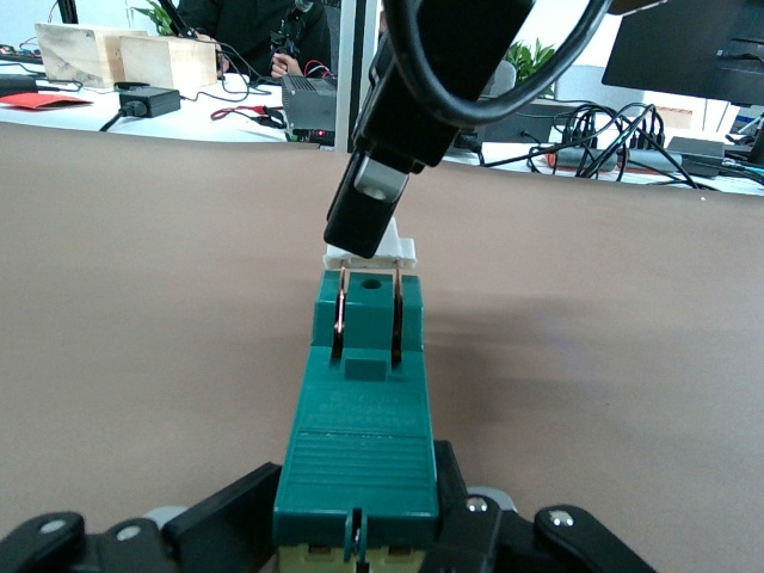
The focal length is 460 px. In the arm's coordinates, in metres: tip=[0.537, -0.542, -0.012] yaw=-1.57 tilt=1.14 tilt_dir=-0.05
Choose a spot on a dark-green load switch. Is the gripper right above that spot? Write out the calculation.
Dark-green load switch: pixel (358, 430)
Where the gripper would land: (356, 466)
Gap right in the image ~ -0.001 m
Gap up in the image ~ -0.014 m (measured parallel to the ground, though from here the point appears above the landing spot)
Image right, in the arm's axes = (cos(yaw), sin(yaw)) = (cos(-1.57), sin(-1.57)) = (0.001, -1.000)
Image up, in the arm's axes = (-sin(yaw), cos(yaw)) = (1.000, 0.001)
Move = gap right * image right + gap up * image up = -0.001 * (0.001, -1.000) + (-0.014) * (1.000, 0.001) = (-0.014, 0.001) m
Target = tip + move = (0.537, -0.542) + (-0.014, 0.001) = (0.523, -0.541) m
Distance to move = sqrt((-0.014)**2 + 0.001**2) = 0.014 m
Lined up (within 0.02 m)? 0.014 < 0.02, so yes
